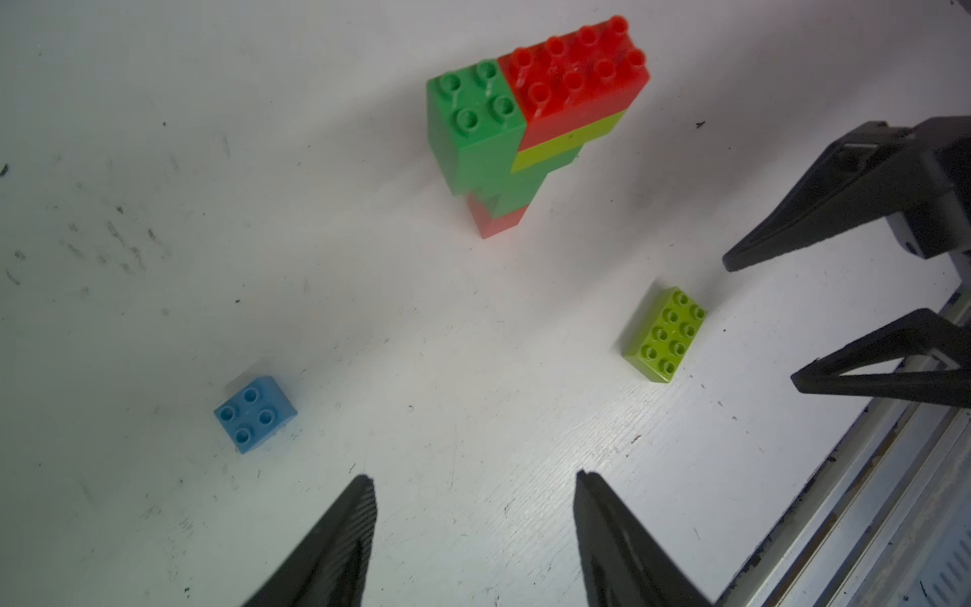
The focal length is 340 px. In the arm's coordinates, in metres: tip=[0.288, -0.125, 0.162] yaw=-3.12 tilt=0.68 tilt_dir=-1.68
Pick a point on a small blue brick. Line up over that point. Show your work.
Small blue brick: at (256, 413)
Spot straight below the gripper: (458, 419)
Gap right in the picture ~ -0.126 m
Gap up in the picture ~ 0.008 m
Picture right, in the arm's axes = (cos(yaw), sin(yaw)) = (cos(-3.12), sin(-3.12)) = (-1.000, -0.022)
Picture up, in the arm's axes = (-sin(yaw), cos(yaw)) = (0.022, -1.000)
Move = gap right * picture right + gap up * picture up = -0.126 * (-1.000, -0.022) + 0.008 * (0.022, -1.000) = (0.126, -0.005) m
Goal = tip + move = (0.288, -0.125) + (0.126, -0.005) = (0.414, -0.130) m
Length of the move = sqrt(0.126**2 + (-0.005)**2) = 0.126 m
Already lined up (within 0.02 m)? 0.126 >= 0.02, so no
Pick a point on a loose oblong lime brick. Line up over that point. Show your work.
Loose oblong lime brick: at (663, 337)
Spot straight below the gripper: (458, 419)
Gap right in the picture ~ 0.153 m
Gap up in the picture ~ 0.054 m
Picture right, in the arm's axes = (cos(yaw), sin(yaw)) = (cos(-3.12), sin(-3.12)) = (-1.000, -0.022)
Picture up, in the arm's axes = (-sin(yaw), cos(yaw)) = (0.022, -1.000)
Move = gap right * picture right + gap up * picture up = 0.153 * (-1.000, -0.022) + 0.054 * (0.022, -1.000) = (-0.152, -0.057) m
Goal = tip + move = (0.288, -0.125) + (-0.152, -0.057) = (0.136, -0.182) m
Length of the move = sqrt((-0.152)**2 + (-0.057)**2) = 0.162 m
Already lined up (within 0.02 m)? 0.162 >= 0.02, so no
